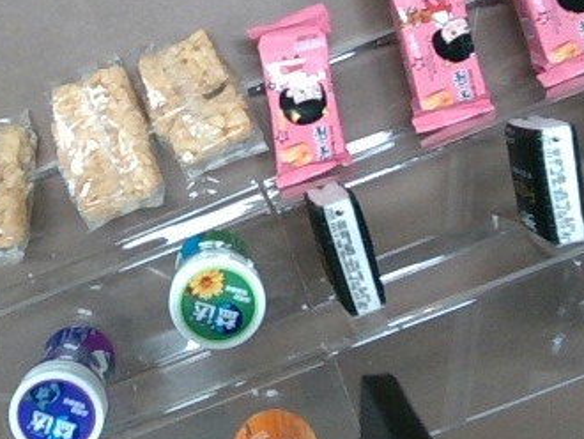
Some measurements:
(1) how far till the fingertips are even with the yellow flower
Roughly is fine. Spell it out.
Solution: Twenty-three centimetres.
